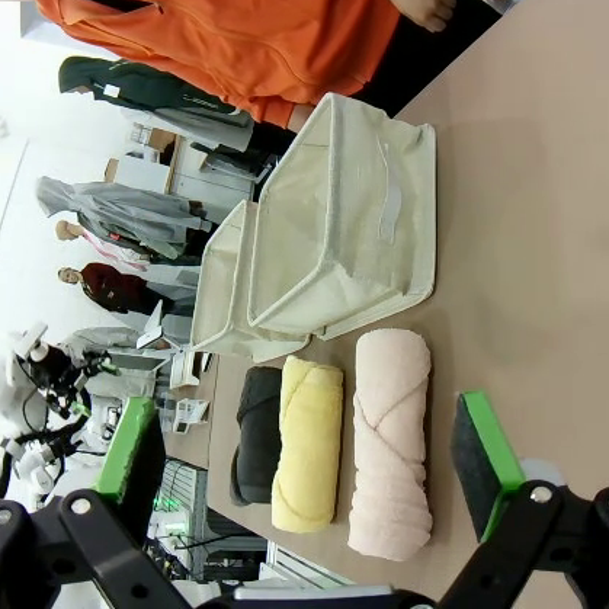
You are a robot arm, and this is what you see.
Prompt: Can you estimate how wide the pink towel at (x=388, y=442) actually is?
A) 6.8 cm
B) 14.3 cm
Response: A

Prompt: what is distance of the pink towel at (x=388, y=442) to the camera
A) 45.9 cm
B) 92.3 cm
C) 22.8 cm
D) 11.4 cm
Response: A

